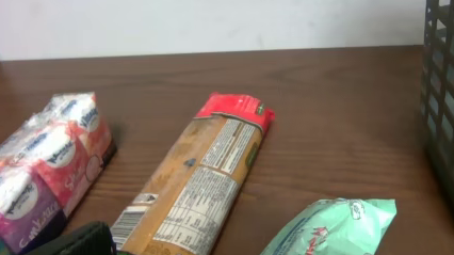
- To bring the tissue multipack into the middle of the view after focusing on the long red-and-tan pasta pack, should I tell the operator to pan right or left?
- left
- Looking at a see-through print of this image from the printed side, is the long red-and-tan pasta pack to the left or right of the tissue multipack?
- right
